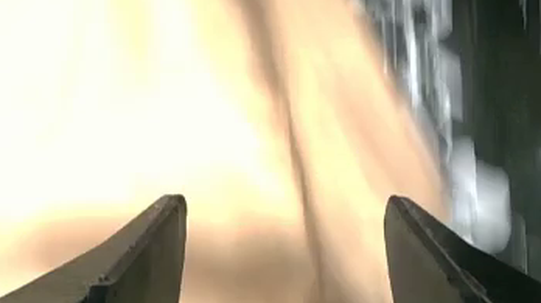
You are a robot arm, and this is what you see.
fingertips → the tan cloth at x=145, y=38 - 4 inches
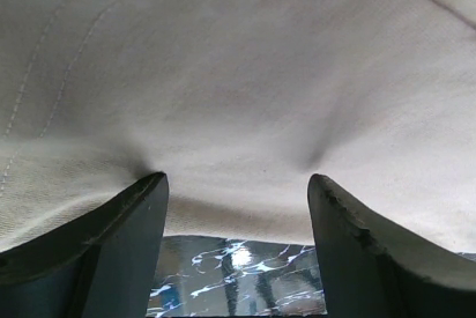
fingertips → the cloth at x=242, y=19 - 3 inches
